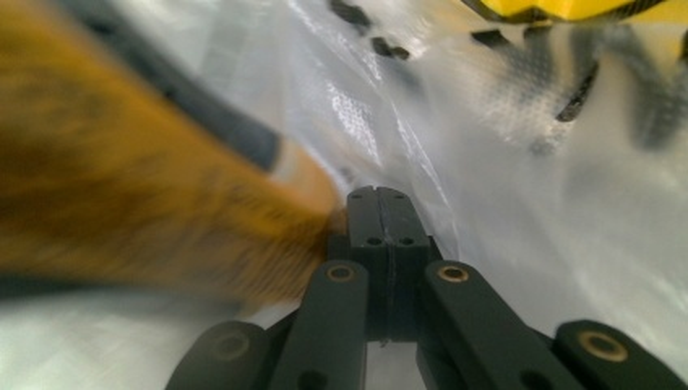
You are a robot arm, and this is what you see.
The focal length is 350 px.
| pixel <450, 290> observed depth | 64 millimeters. |
| which nearer pixel <364, 205> or pixel <325, 290> | Pixel <325, 290>. |
| farthest of pixel <584, 345> and pixel <408, 218> | Pixel <408, 218>. |
| nearer of pixel <523, 343> and pixel <391, 242> | Pixel <523, 343>. |
| est. distance pixel <584, 345> to pixel <364, 205> | 59 millimeters. |
| 3D dist pixel <325, 290> to pixel <450, 290> | 23 millimeters. |
